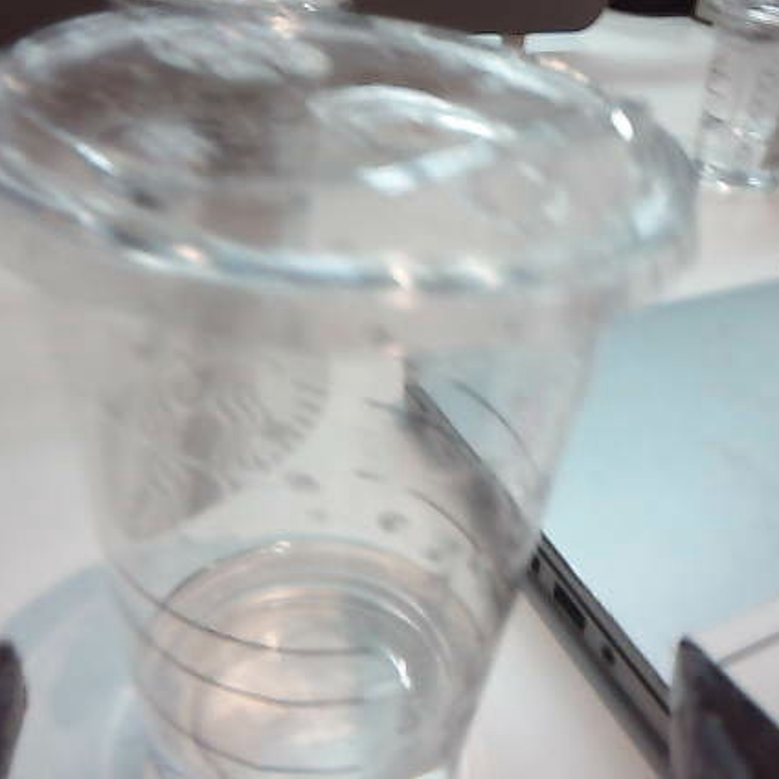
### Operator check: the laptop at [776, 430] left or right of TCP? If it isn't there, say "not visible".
right

